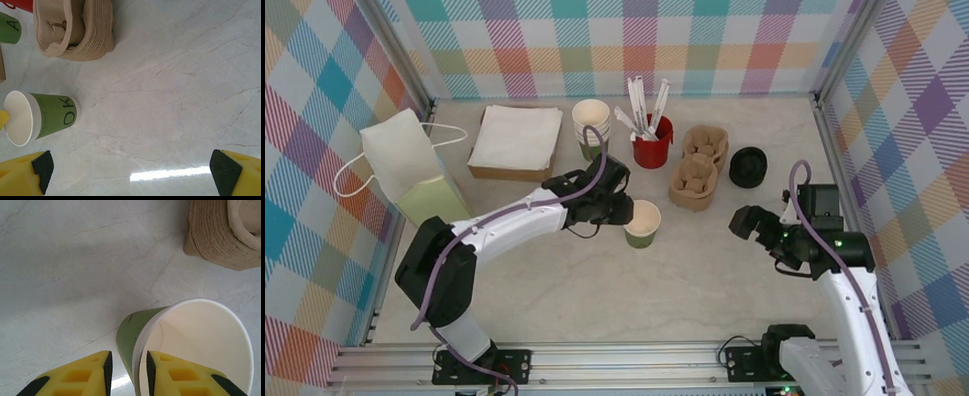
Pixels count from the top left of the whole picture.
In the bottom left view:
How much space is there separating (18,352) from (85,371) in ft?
0.446

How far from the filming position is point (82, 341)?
0.182 m

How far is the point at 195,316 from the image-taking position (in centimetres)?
13.2

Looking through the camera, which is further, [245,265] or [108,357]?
[245,265]

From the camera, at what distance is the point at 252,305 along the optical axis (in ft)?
0.857

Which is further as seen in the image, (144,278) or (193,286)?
(193,286)

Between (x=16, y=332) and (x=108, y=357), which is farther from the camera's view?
(x=16, y=332)

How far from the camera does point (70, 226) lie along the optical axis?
182mm

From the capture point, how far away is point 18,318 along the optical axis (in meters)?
0.165

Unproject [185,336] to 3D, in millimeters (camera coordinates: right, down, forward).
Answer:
(61, 40, 169)

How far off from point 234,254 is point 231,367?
0.105 meters

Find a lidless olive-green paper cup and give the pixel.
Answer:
(130,334)

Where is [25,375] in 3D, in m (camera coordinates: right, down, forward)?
(-0.107, 0.080, 0.165)

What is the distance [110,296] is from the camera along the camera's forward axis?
19.3 cm

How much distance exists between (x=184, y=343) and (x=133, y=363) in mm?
105

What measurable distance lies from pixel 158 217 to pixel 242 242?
4.58 inches

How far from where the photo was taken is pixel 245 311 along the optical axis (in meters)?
0.256

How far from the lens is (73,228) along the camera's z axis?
0.602 feet
